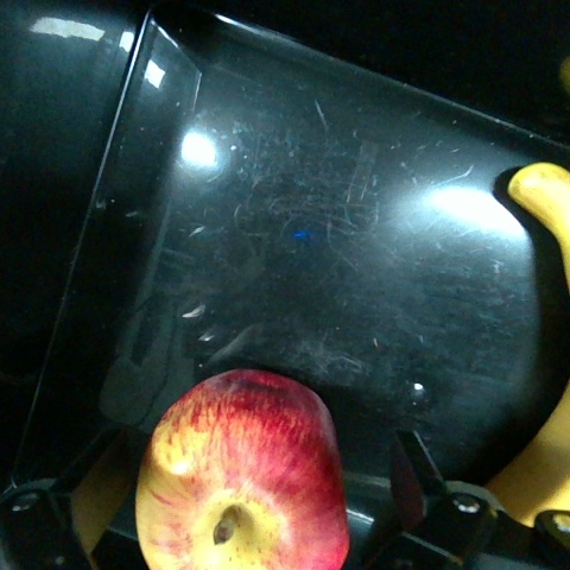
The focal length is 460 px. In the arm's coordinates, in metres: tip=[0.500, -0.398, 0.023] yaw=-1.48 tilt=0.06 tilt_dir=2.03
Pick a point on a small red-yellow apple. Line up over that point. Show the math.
Small red-yellow apple: pixel (241, 472)
Where the gripper would land: (261, 464)
Gap right in the image: about -0.001 m
Gap up in the image: about 0.016 m
Image right, in the arm's axes = (cos(yaw), sin(yaw)) = (cos(-1.48), sin(-1.48)) = (0.091, -0.996)
Image up, in the arm's axes = (-sin(yaw), cos(yaw)) = (0.996, 0.091)
Move = gap right * image right + gap up * image up = -0.001 * (0.091, -0.996) + 0.016 * (0.996, 0.091) = (0.016, 0.002) m
Target = tip + move = (0.500, -0.398) + (0.016, 0.002) = (0.516, -0.396) m
Length of the move = sqrt(0.016^2 + 0.002^2) = 0.016 m
Lined up before moving (within 0.02 m)? 0.016 < 0.02, so yes
